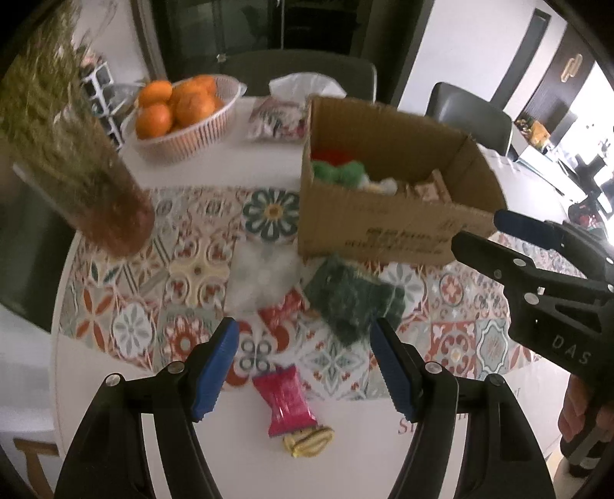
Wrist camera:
the patterned tablecloth at <126, 291> depth from viewpoint	27.4 centimetres
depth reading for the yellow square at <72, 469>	no yellow square in this image
pixel <205, 309> depth value	27.7 centimetres
